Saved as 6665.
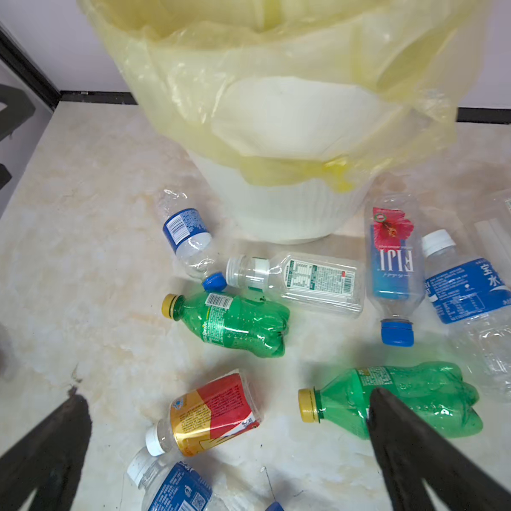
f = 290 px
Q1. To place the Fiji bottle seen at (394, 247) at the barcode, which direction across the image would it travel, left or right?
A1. left

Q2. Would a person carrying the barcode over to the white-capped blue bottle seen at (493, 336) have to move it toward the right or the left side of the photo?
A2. right

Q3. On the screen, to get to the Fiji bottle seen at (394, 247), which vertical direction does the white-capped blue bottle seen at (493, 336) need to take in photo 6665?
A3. up

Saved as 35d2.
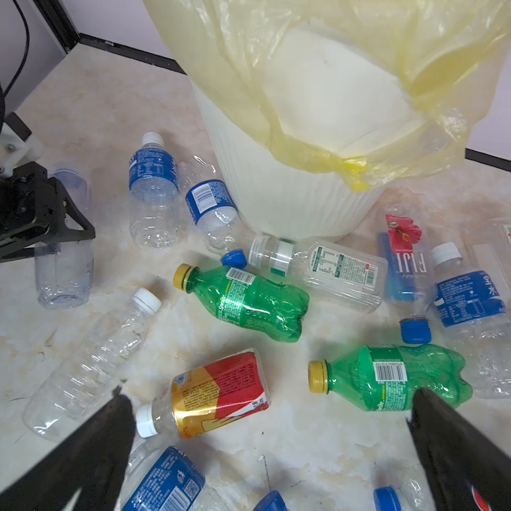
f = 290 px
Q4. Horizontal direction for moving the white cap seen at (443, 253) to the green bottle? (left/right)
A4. left

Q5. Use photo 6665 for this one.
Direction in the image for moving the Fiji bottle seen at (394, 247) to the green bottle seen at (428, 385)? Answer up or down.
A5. down

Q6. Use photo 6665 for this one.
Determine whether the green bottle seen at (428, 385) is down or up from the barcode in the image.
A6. down

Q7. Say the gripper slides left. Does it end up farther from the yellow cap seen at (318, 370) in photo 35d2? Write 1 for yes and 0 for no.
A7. 1

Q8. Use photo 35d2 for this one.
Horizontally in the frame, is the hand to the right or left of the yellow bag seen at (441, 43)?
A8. left

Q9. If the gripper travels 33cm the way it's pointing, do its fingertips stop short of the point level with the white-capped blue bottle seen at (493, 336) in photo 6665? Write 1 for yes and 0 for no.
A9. 0

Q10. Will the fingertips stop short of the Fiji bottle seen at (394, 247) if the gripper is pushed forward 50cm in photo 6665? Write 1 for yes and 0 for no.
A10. 0

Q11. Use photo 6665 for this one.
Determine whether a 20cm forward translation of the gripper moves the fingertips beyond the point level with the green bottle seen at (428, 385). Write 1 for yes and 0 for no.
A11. 1

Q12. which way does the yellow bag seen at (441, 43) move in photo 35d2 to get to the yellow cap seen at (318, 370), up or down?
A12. down

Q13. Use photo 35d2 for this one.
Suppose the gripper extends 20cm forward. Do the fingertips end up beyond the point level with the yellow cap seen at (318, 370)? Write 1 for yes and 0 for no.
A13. 1

